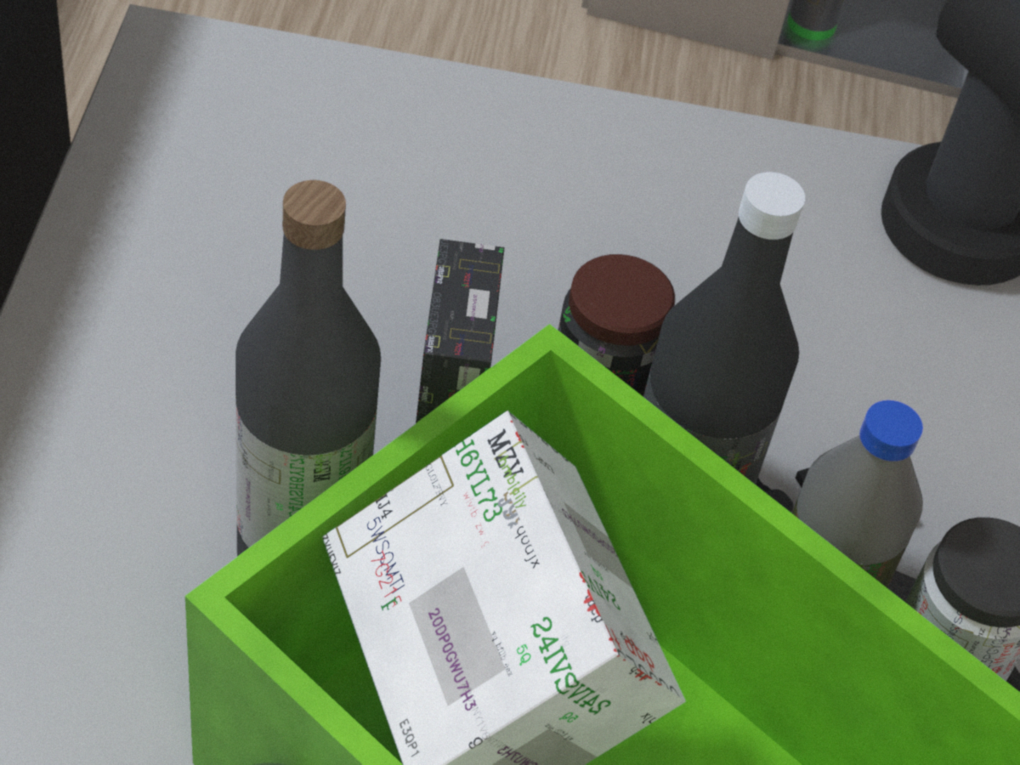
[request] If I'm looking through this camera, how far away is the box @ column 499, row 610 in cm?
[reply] 88.9
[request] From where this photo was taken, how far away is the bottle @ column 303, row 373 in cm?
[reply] 97.1
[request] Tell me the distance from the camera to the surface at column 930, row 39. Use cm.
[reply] 257.8
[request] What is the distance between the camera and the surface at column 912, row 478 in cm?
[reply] 101.6
